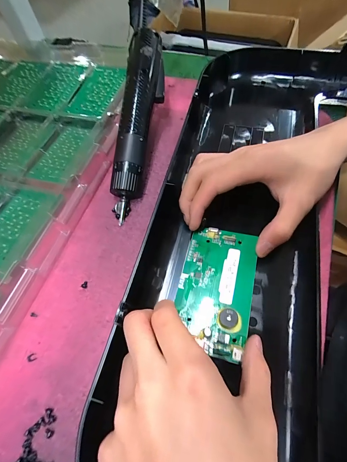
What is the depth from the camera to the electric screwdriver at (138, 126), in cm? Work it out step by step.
Edges: (149, 29), (121, 225)
Actual size across the view ≈ 22.0 cm
Apparent size = √((149 - 121)² + (225 - 29)²) = 198 px
Focal length ≈ 250 px
Depth = focal length · actual size / apparent size = 250 · 22.0 / 198 = 27.8 cm
